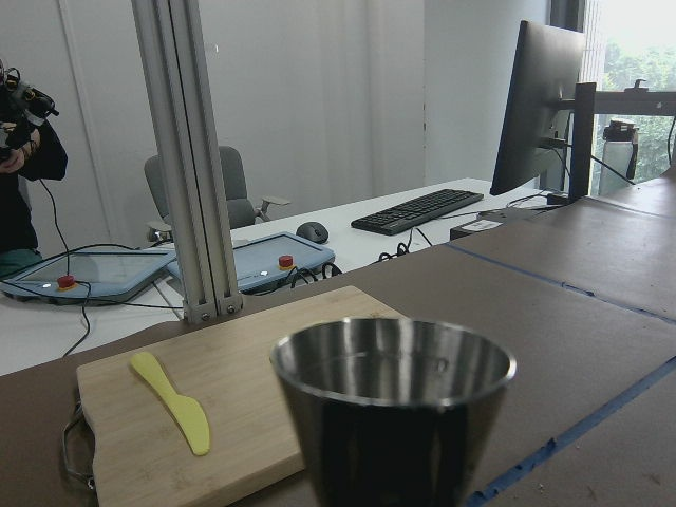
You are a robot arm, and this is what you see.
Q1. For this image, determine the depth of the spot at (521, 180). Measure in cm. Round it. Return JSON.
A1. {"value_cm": 106}

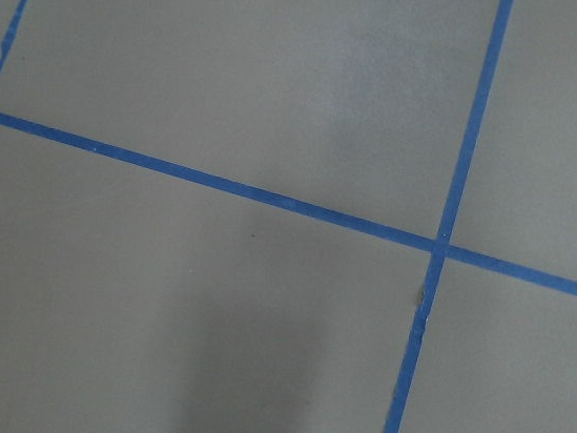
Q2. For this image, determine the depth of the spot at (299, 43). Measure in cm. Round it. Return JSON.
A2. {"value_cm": 41}

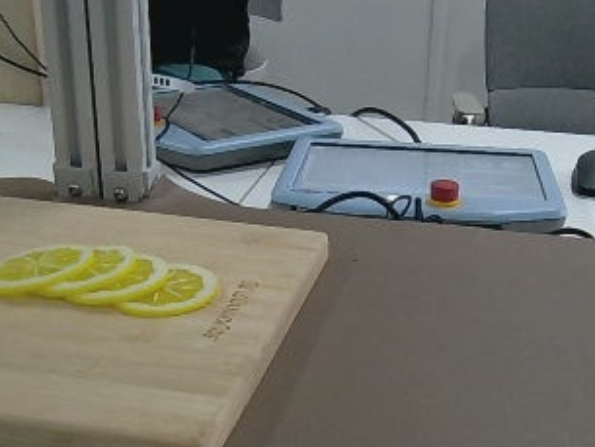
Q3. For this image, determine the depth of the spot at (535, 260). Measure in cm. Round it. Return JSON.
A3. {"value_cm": 58}

